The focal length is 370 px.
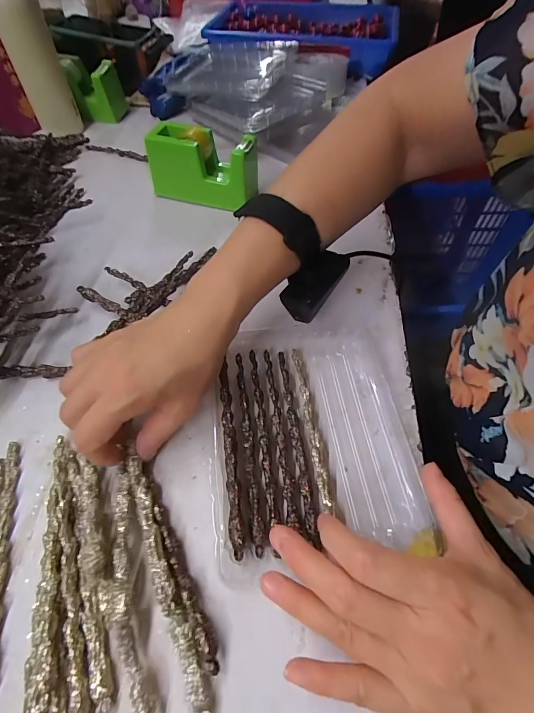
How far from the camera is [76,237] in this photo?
412mm

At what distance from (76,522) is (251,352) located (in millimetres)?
181

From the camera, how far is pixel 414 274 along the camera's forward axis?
133.7 cm

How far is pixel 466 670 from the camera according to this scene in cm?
19.5

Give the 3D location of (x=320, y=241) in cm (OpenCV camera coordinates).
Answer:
(4.1, -9.2, 28.7)

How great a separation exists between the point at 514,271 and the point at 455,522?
0.165m

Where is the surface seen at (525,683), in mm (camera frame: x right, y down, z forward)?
(123, 156, 196)

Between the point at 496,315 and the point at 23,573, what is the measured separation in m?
0.364

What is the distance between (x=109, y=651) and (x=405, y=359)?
0.983 ft

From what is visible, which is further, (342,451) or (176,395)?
(342,451)

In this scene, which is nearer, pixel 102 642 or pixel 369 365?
pixel 102 642

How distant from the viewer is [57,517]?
0.823ft

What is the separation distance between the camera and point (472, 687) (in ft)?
0.642

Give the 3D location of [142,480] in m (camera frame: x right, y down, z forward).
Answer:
(-0.090, 0.087, 0.265)

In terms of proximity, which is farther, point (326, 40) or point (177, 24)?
point (177, 24)

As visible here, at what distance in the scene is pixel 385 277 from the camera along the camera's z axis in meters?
0.398

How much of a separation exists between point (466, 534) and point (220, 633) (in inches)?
6.28

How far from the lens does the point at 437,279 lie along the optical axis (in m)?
1.338

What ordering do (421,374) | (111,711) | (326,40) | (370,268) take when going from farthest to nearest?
(326,40), (421,374), (370,268), (111,711)

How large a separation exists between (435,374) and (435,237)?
94.7 centimetres

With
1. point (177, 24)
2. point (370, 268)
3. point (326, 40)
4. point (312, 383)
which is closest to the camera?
point (312, 383)

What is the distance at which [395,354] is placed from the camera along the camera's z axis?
0.342 meters

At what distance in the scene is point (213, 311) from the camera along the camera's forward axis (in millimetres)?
254
